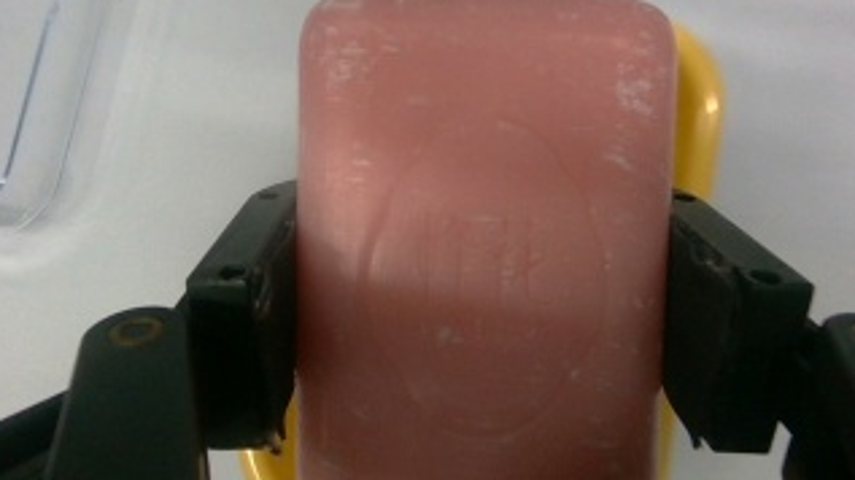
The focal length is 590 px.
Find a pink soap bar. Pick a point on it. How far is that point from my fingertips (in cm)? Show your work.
Where the fingertips would meet: at (455, 233), depth ≈ 11.2 cm
Pink soap bar: at (486, 101), depth ≈ 6.6 cm
Ahead = object depth - fingertip depth = 6.6 - 11.2 = -4.6 cm
Right of the fingertips ≈ 0.0 cm
Down from the fingertips ≈ -1.7 cm
Total distance = sqrt(ahead^2 + right^2 + down^2) = sqrt((-4.6)^2 + 0.0^2 + (-1.7)^2) = 4.9 cm
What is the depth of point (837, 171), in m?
0.160
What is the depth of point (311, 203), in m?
0.071
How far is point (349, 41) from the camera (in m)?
0.067
